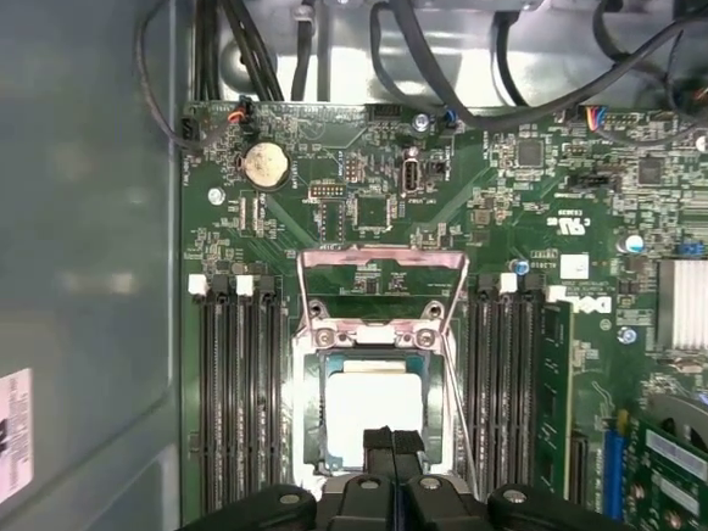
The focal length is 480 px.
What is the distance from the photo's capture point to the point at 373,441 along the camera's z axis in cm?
14.7

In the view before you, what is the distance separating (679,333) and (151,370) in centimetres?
23.9

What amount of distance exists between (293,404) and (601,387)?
15.0 cm

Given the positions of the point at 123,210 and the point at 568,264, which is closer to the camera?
the point at 123,210

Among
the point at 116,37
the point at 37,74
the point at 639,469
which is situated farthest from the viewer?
the point at 639,469

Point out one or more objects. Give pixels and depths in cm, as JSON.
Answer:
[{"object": "green motherboard", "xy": [343, 186], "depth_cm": 22.8}, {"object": "motherboard socket", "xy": [311, 421], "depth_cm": 22.9}, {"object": "cpu", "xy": [372, 398], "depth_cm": 22.2}]

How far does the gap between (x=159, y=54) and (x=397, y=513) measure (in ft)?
0.655

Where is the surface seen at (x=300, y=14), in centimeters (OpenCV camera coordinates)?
(-2.6, -12.5, 23.8)

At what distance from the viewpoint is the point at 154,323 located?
20.8 cm

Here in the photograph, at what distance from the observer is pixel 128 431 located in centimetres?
18.5

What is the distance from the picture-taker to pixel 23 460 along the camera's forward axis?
0.126 metres

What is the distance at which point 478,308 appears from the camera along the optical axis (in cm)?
22.6

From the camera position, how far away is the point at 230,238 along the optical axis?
0.752ft

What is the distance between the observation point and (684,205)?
0.748 feet

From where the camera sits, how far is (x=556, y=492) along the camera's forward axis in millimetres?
205

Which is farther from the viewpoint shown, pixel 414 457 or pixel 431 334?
pixel 431 334

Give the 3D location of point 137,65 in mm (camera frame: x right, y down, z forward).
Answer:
(-83, -77, 186)

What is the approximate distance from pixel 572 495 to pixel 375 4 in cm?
25.5
